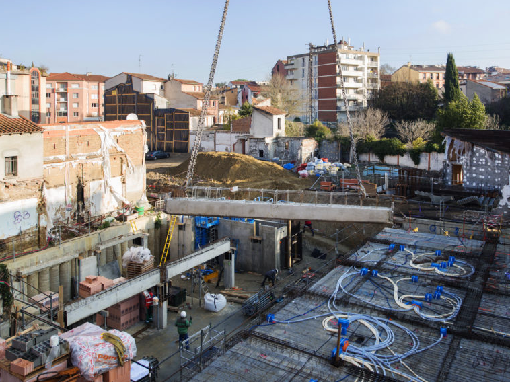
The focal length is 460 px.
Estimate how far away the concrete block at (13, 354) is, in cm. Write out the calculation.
Endpoints: (5, 350), (21, 357)
Real size ≈ 28.0 cm
Apparent size = √((21 - 5)² + (357 - 350)²) = 17 px
Distance from the camera = focal length × real size / apparent size = 460 × 28.0 / 17 = 757.6 cm
